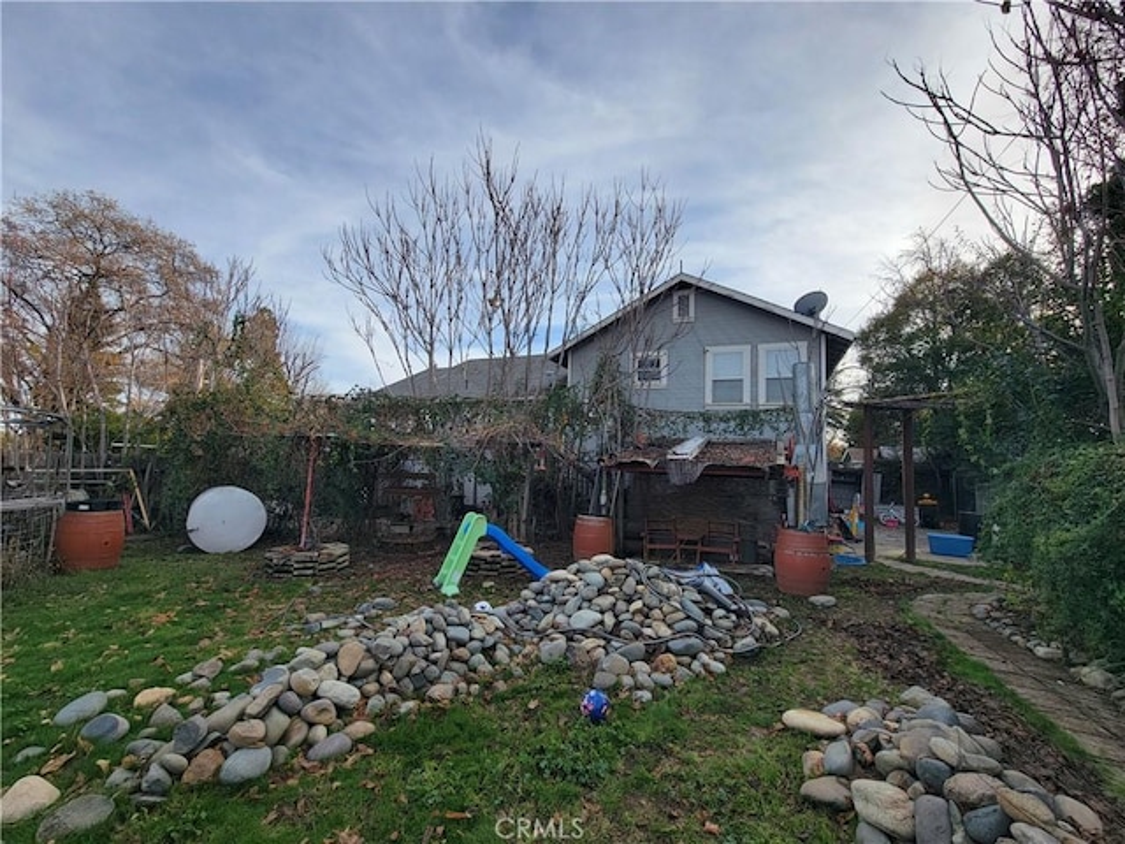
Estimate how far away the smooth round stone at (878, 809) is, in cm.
243.9
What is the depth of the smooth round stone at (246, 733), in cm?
293.2
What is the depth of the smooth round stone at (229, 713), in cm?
304.5
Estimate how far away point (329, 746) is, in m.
3.055
